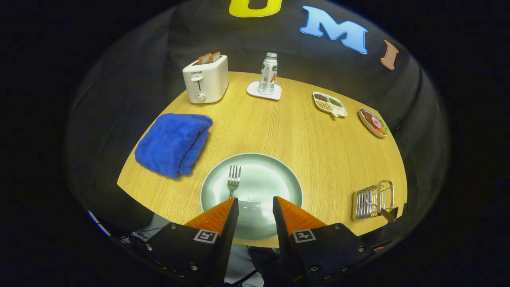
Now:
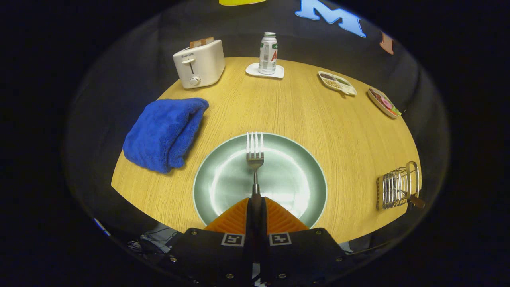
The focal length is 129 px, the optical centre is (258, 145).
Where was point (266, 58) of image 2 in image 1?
[266, 80]
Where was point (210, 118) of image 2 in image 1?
[214, 136]
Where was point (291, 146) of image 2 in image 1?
[277, 165]
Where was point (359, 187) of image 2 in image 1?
[333, 200]
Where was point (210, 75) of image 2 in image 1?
[215, 93]
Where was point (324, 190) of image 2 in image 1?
[300, 202]
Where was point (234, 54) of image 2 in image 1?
[238, 68]
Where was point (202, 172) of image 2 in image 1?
[208, 181]
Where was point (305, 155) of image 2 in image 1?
[287, 172]
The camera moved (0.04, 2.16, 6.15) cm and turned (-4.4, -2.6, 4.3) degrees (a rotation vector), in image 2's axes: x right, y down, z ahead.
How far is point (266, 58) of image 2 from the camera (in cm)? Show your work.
Same point in image 1: (266, 80)
Lens distortion: too large to triangulate
Depth by eye ≈ 32.1 cm
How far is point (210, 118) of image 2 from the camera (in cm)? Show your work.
Same point in image 1: (214, 136)
Lens distortion: too large to triangulate
Depth by eye ≈ 26.6 cm
